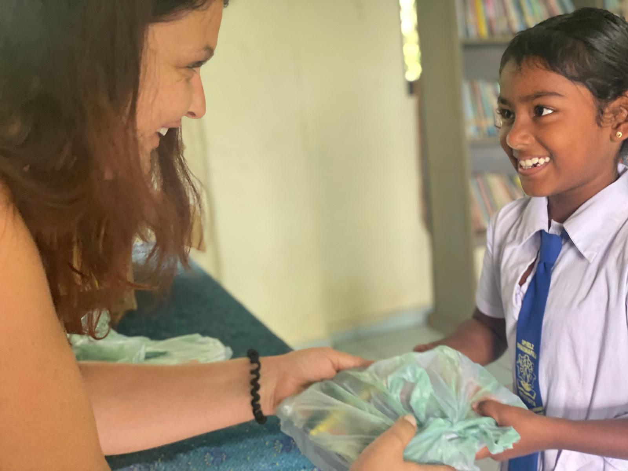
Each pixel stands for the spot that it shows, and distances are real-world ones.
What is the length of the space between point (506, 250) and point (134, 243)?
589 millimetres

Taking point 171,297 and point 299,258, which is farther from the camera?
point 299,258

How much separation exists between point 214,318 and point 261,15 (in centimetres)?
138

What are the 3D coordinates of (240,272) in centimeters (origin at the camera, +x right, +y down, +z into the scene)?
(-34, 17, 236)

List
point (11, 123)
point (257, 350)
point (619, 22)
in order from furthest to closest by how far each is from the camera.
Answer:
point (257, 350) → point (619, 22) → point (11, 123)

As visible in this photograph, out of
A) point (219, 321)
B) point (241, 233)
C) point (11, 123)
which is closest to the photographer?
point (11, 123)

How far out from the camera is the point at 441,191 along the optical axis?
242cm

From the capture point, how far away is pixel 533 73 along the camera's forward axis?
709mm

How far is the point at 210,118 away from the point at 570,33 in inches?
62.9

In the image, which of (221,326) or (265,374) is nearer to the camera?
(265,374)

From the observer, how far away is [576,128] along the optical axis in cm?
71

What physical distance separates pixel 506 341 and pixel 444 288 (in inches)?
64.1

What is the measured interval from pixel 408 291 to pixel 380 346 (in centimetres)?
79

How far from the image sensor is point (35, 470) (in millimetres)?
471

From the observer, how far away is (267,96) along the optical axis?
218 cm

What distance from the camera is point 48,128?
1.52 feet

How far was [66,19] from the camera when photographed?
1.41ft

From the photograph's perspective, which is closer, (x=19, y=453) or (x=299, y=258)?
(x=19, y=453)

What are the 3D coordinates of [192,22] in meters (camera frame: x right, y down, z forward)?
(-0.12, -0.21, 0.50)

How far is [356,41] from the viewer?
2.41 meters

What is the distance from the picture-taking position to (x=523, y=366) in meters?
0.79

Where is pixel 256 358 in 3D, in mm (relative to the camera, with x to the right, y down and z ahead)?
(-93, 199, 840)

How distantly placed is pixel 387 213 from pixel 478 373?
201 centimetres
